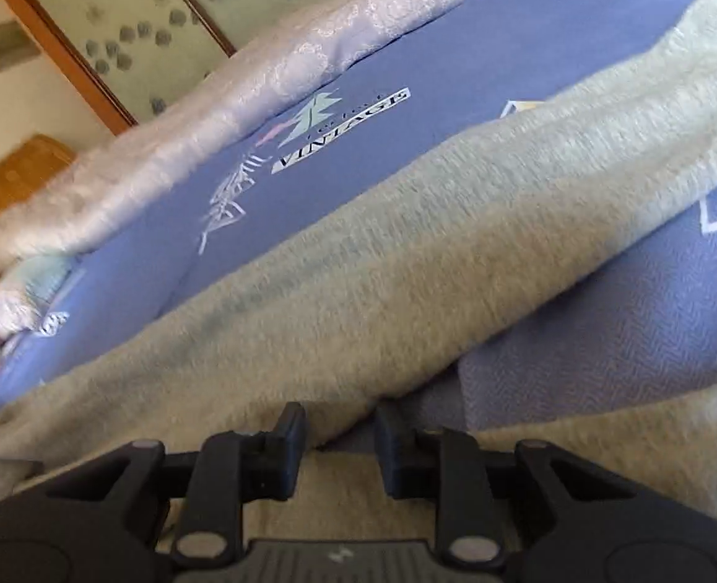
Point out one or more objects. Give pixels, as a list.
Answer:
- pants (347, 276)

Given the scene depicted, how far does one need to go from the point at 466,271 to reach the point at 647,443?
76mm

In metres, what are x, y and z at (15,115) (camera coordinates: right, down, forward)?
(-1.432, -0.759, 1.448)

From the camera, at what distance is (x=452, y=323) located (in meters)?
0.128

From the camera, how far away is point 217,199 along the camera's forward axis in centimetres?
46.2

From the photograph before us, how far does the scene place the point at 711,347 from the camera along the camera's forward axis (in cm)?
8.3

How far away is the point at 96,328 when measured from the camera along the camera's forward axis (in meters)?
0.413

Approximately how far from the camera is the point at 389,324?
0.140 meters

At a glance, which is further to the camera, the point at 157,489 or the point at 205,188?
the point at 205,188

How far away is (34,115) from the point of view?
154.4 cm

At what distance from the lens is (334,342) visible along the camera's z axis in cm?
14.8

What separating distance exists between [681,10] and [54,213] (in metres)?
1.256

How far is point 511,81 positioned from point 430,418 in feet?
0.757

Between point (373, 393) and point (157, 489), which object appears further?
point (373, 393)

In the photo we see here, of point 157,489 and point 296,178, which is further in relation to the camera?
point 296,178

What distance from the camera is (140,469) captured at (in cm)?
7.4

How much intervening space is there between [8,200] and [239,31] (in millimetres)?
1237

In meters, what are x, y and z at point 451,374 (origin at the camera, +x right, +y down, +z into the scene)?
(0.027, 0.023, 0.128)
